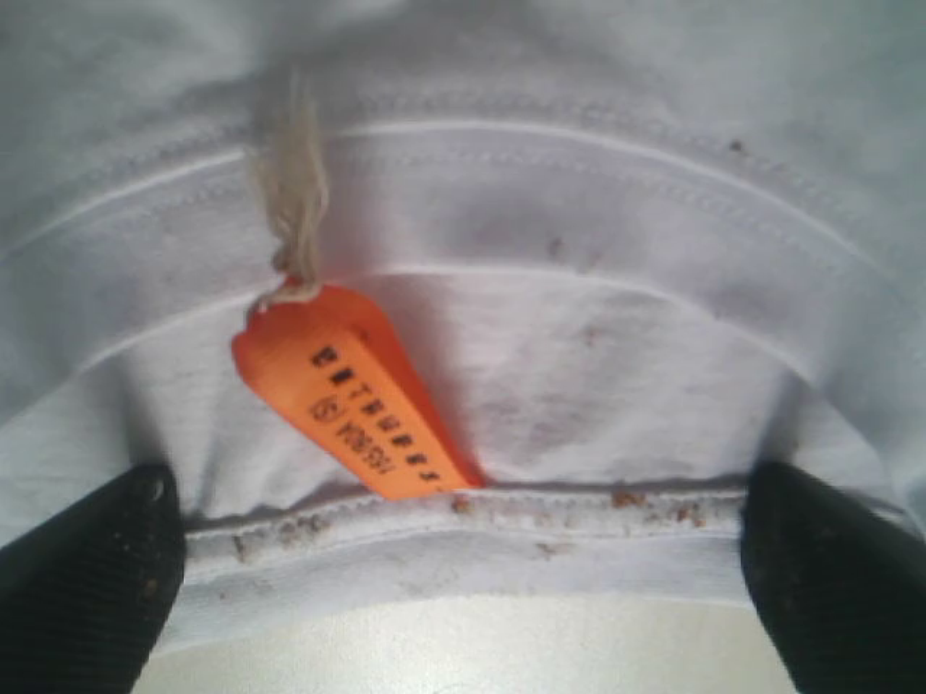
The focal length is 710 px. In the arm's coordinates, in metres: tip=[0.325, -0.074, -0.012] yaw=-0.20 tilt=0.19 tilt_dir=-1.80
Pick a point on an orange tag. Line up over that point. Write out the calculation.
Orange tag: at (326, 360)
Where the gripper would land: (470, 519)
Gap right in the picture ~ -0.020 m
Gap up in the picture ~ 0.041 m
Picture right, in the arm's axes = (cos(yaw), sin(yaw)) = (cos(-0.20), sin(-0.20)) = (0.980, -0.199)
Picture up, in the arm's axes = (-sin(yaw), cos(yaw)) = (0.199, 0.980)
Move = gap right * picture right + gap up * picture up = -0.020 * (0.980, -0.199) + 0.041 * (0.199, 0.980) = (-0.011, 0.044) m
Target = tip + move = (0.325, -0.074) + (-0.011, 0.044) = (0.314, -0.030) m
Distance to move = sqrt((-0.011)**2 + 0.044**2) = 0.045 m
Lined up before the move (within 0.02 m)? 0.045 >= 0.02, so no
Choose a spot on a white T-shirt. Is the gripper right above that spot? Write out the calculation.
White T-shirt: at (631, 223)
Where the gripper would land: (470, 519)
Gap right in the picture ~ 0.017 m
Gap up in the picture ~ 0.056 m
Picture right, in the arm's axes = (cos(yaw), sin(yaw)) = (cos(-0.20), sin(-0.20)) = (0.980, -0.199)
Picture up, in the arm's axes = (-sin(yaw), cos(yaw)) = (0.199, 0.980)
Move = gap right * picture right + gap up * picture up = 0.017 * (0.980, -0.199) + 0.056 * (0.199, 0.980) = (0.028, 0.051) m
Target = tip + move = (0.325, -0.074) + (0.028, 0.051) = (0.353, -0.023) m
Distance to move = sqrt(0.028**2 + 0.051**2) = 0.058 m
Lined up (within 0.02 m)? 0.058 >= 0.02, so no
